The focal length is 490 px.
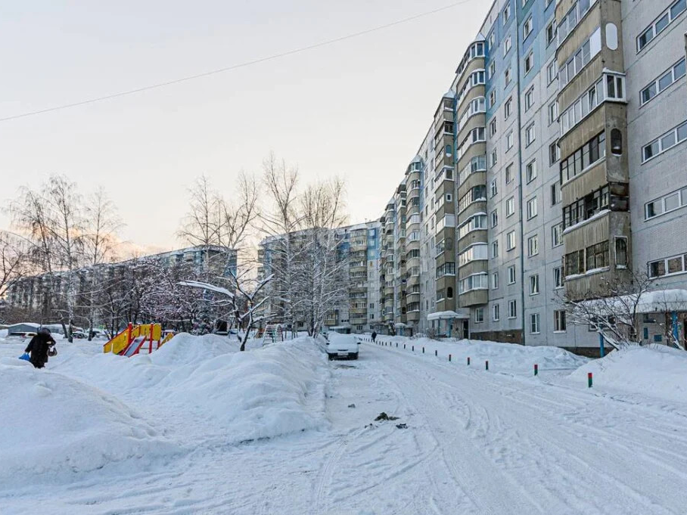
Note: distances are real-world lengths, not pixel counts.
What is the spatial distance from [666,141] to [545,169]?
387 inches

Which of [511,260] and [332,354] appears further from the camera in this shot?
[511,260]

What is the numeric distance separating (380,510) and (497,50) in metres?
41.9

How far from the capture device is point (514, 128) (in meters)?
36.3

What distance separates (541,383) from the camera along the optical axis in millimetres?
16116

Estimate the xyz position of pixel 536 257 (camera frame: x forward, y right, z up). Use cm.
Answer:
(3202, 1231, 0)

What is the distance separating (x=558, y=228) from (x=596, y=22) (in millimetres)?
11012

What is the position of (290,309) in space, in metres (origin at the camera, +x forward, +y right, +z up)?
(30.31, -3.29, -3.21)

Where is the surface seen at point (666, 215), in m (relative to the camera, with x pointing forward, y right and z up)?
(21.02, 13.47, 1.77)

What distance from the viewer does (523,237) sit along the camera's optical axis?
33968mm

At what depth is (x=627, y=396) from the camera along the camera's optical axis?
505 inches

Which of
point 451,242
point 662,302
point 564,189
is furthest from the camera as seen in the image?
point 451,242

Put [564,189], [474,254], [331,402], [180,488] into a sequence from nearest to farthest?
[180,488] → [331,402] → [564,189] → [474,254]

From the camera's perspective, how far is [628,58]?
2385cm

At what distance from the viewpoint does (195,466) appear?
6457 millimetres

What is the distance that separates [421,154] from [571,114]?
4382cm

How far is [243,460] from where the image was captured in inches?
268

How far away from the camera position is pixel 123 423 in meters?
6.99

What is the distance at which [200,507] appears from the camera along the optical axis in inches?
196

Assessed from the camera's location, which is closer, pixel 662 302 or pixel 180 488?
pixel 180 488

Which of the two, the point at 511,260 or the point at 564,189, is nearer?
the point at 564,189

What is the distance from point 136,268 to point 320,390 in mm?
26513

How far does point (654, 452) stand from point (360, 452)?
4255 mm
